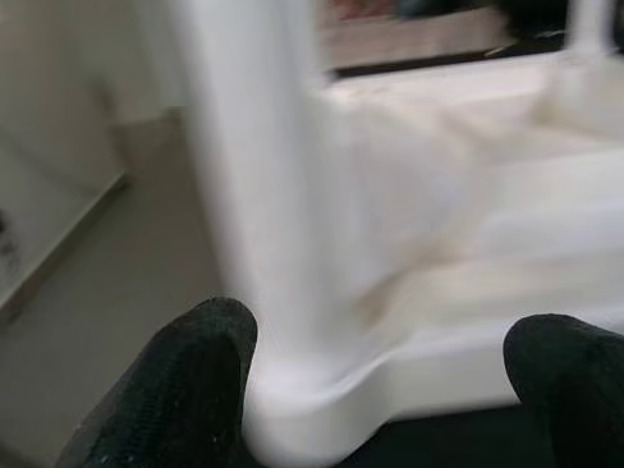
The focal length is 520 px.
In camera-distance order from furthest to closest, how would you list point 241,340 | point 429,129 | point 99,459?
point 429,129, point 241,340, point 99,459

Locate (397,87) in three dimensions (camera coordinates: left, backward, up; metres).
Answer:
(-0.088, -0.534, 0.149)

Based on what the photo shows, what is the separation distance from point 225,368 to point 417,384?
110mm

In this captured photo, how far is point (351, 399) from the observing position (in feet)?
0.528

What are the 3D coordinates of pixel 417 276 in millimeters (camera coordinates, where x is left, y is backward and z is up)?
(-49, -238, -20)

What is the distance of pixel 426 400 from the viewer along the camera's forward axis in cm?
18.0

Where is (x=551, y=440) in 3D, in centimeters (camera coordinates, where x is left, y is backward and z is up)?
(-3.9, -8.1, -3.4)

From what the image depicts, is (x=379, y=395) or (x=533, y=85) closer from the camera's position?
(x=379, y=395)

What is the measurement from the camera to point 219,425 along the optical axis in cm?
7.9

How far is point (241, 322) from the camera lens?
0.316ft

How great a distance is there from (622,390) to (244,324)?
0.205 feet

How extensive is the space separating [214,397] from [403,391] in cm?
11.4

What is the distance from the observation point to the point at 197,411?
7.2 cm

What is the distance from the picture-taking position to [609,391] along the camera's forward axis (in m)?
0.068

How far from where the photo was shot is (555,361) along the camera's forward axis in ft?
0.263

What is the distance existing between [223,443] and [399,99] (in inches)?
18.47

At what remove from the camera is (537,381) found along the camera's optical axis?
84mm

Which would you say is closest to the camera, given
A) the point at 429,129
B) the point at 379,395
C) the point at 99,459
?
the point at 99,459

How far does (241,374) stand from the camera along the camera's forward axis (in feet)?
0.302

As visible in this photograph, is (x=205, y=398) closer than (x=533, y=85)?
Yes

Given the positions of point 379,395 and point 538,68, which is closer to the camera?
point 379,395

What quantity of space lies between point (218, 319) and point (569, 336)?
0.059 meters
